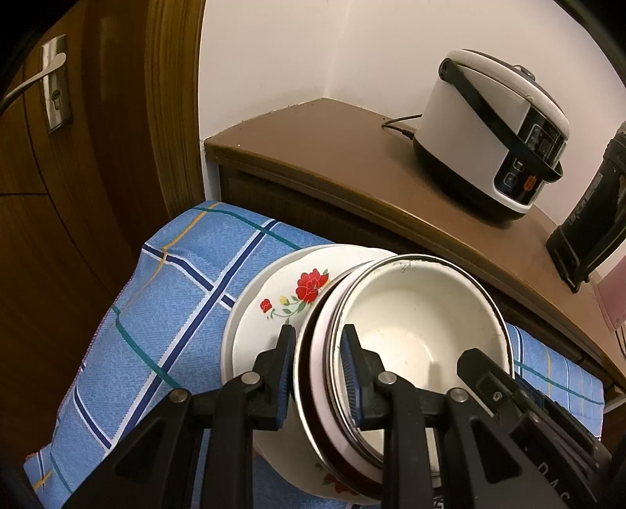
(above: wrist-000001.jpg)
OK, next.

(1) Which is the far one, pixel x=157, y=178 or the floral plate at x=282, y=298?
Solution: pixel x=157, y=178
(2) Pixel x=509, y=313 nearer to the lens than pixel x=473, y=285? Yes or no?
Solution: no
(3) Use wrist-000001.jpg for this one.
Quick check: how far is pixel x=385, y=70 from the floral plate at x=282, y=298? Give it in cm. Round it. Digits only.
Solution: 55
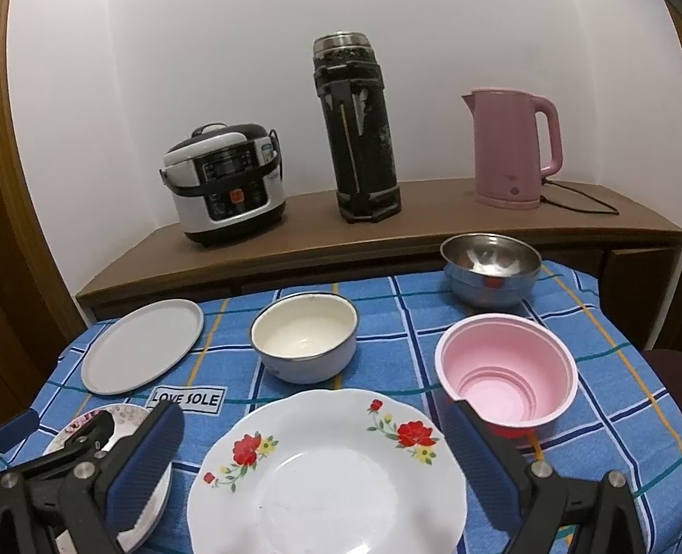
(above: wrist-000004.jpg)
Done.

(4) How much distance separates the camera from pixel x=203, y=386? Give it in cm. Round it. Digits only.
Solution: 29
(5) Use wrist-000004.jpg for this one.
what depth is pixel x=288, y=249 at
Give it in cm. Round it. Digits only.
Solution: 46
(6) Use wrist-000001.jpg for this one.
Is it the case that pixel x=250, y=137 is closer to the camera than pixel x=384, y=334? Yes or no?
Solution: no
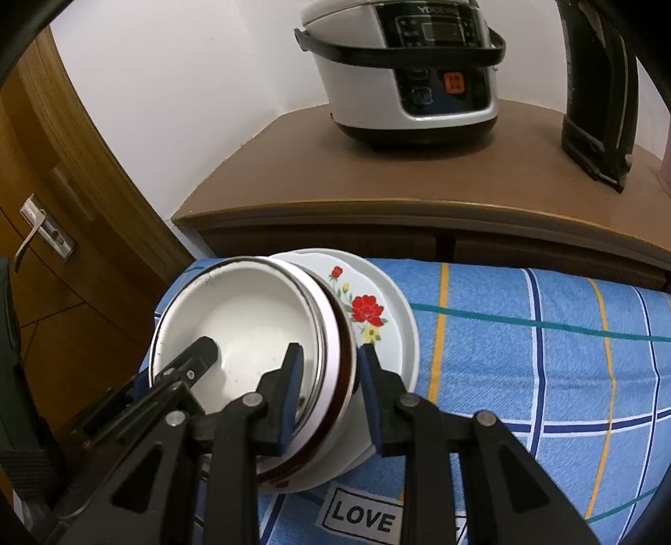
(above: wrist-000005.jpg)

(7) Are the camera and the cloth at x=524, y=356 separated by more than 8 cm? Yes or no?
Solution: yes
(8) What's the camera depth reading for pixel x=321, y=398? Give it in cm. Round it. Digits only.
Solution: 9
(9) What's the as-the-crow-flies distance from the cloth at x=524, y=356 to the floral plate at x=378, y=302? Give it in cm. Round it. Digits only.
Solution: 12
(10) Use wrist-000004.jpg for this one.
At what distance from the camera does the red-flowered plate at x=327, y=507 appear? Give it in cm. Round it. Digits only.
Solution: 17
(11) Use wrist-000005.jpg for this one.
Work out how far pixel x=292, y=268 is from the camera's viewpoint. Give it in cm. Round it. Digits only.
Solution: 13
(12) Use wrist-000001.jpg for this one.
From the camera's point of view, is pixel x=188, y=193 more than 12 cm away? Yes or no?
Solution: yes
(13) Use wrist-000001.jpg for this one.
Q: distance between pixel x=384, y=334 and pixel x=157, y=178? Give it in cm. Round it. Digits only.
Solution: 26
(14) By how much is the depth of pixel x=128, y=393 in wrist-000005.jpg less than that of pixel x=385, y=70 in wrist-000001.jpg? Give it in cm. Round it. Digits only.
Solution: 28
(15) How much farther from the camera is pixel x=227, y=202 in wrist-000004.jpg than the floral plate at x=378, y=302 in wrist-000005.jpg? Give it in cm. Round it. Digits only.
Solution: 33
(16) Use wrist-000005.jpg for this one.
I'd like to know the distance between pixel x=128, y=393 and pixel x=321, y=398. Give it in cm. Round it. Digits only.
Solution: 12
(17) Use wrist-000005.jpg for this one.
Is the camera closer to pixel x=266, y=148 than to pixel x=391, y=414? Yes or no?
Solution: no
